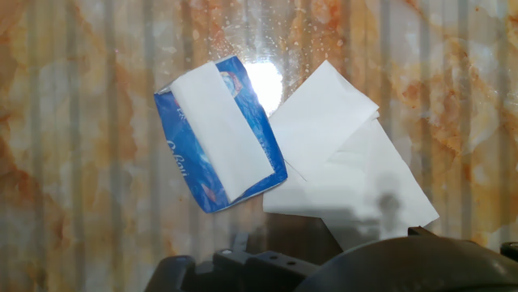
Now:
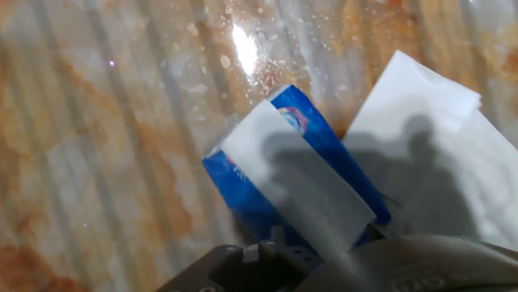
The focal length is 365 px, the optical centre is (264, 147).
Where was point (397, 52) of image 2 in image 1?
[325, 62]
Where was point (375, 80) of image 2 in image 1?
[305, 78]
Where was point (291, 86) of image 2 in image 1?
[235, 57]
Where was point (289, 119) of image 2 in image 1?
[227, 81]
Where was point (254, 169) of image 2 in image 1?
[191, 111]
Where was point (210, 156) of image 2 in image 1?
[161, 93]
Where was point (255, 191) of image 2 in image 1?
[189, 131]
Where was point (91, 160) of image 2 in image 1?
[72, 82]
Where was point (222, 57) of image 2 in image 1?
[194, 31]
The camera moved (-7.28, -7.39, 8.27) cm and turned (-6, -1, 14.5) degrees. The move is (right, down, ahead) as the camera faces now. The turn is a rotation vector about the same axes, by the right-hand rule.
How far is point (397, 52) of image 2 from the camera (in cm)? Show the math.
Same point in image 1: (325, 62)
Lens distortion: small
Without the rotation = (325, 62) rotated by (6, 1, -14.5) degrees = (305, 7)
Disparity in x = 305 - 397 = -92 px
Pixels from centre = 305 - 264 = 41 px
Depth = (focal length * move right - pixels from centre * move ahead) / disparity = (365 * (-7.28) - 41 * 8.27) / (-92) = (-2657.2 - 339.07) / (-92) = -2996.27 / (-92) = 32.6 cm
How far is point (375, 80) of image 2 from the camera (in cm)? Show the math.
Same point in image 1: (305, 78)
Lens distortion: small
Without the rotation = (305, 78) rotated by (6, 1, -14.5) degrees = (289, 28)
Disparity in x = 289 - 375 = -86 px
Pixels from centre = 289 - 264 = 25 px
Depth = (focal length * move right - pixels from centre * move ahead) / disparity = (365 * (-7.28) - 25 * 8.27) / (-86) = (-2657.2 - 206.75) / (-86) = -2863.95 / (-86) = 33.3 cm
